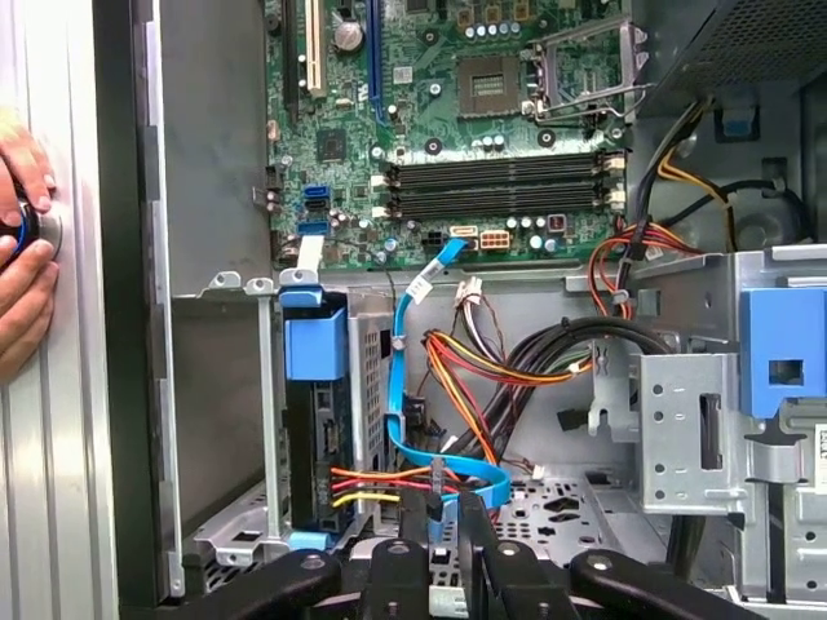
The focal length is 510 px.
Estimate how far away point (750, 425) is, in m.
0.187
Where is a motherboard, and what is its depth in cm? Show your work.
Position in the image: (432, 122)
Edge pixels: (269, 134), (624, 134)
Size in pixels = 624 - 269 = 355 px
True size ≈ 24.1 cm
Distance from the camera = focal length × true size / size in pixels = 510 × 24.1 / 355 = 34.6 cm
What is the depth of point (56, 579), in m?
0.423
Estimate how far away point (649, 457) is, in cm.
19.3
